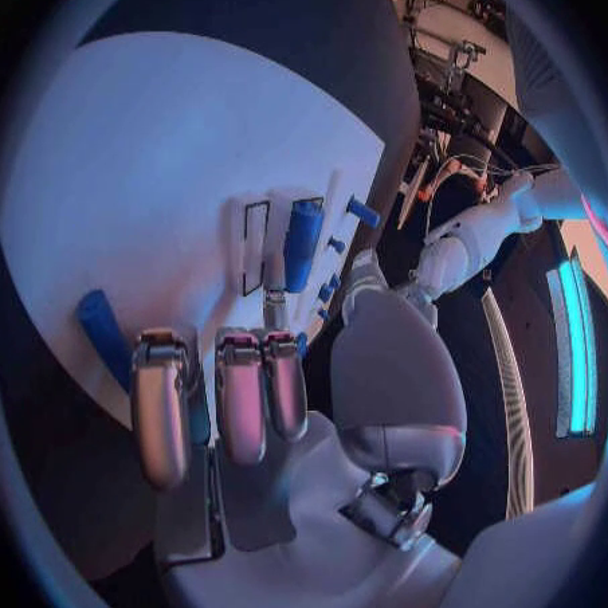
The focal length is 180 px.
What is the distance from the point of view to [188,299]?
0.323 ft

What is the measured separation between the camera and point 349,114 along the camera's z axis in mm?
136

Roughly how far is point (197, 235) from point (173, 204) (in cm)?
2.1

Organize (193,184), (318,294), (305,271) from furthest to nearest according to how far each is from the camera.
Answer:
1. (318,294)
2. (305,271)
3. (193,184)

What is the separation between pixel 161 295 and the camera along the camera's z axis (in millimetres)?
81

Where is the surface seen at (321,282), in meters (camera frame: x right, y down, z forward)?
(0.028, -0.027, 0.283)

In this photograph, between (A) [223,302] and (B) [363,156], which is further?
(B) [363,156]

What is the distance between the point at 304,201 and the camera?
12.1 cm

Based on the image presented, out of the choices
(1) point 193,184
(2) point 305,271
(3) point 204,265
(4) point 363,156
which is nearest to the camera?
(1) point 193,184

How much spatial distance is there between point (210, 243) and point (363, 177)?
0.766 ft

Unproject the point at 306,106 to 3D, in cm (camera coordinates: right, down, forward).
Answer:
(0.1, -11.0, 9.7)

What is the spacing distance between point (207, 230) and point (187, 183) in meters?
0.025

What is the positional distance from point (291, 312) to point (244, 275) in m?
0.133

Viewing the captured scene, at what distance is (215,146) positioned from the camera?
0.070m

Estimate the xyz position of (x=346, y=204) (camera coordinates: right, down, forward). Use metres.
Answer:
(0.058, -0.108, 0.226)

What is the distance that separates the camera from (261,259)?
0.123 metres

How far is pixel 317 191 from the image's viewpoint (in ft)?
0.524

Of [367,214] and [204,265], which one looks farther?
[367,214]

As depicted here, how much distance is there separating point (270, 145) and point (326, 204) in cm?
9.8

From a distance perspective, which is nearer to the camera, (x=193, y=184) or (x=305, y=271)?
(x=193, y=184)

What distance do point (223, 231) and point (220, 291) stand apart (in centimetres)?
3.7

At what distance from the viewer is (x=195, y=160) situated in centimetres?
6.5

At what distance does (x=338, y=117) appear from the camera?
12.8 cm
